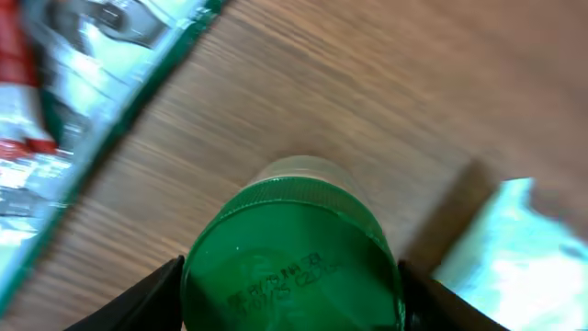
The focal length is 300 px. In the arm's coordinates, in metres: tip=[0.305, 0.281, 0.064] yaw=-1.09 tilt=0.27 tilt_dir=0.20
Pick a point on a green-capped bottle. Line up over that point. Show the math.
Green-capped bottle: pixel (292, 257)
Where the gripper would land: (290, 274)
Offset right in the picture ≈ 0.000 m
Offset up in the picture ≈ 0.013 m
Picture right, in the arm's axes = (cos(yaw), sin(yaw)) = (cos(-1.09), sin(-1.09)) = (0.462, -0.887)
Picture up, in the arm's axes = (-sin(yaw), cos(yaw)) = (0.887, 0.462)
Move = offset right · picture right + offset up · picture up = 0.000 · (0.462, -0.887) + 0.013 · (0.887, 0.462) = (0.012, 0.006) m
New position = tip + move = (0.305, 0.281) + (0.012, 0.006) = (0.317, 0.287) m
Distance to move = √(0.012² + 0.006²) = 0.013 m
Lined up already (within 0.02 m)? 0.013 < 0.02, so yes
